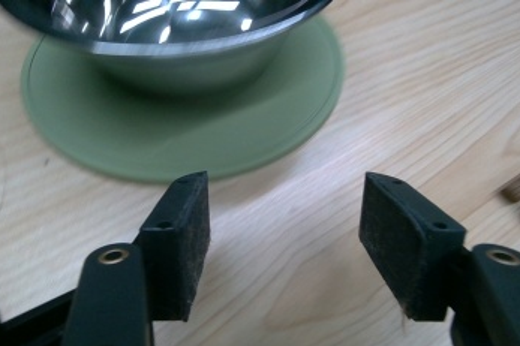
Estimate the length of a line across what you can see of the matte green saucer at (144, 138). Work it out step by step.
Real span ~ 14.0 cm
Edges: (30, 116), (339, 92)
Apparent span = sqrt((339 - 30)**2 + (116 - 92)**2) = 310 px
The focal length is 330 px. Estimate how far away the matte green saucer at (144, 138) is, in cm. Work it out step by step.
Distance from the camera = focal length * real span / apparent span = 330 * 14.0 / 310 = 14.9 cm
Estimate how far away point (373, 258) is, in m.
0.09
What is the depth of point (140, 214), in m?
0.12
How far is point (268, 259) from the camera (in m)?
0.11
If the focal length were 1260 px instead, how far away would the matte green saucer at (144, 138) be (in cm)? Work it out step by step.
Distance from the camera = focal length * real span / apparent span = 1260 * 14.0 / 310 = 56.9 cm
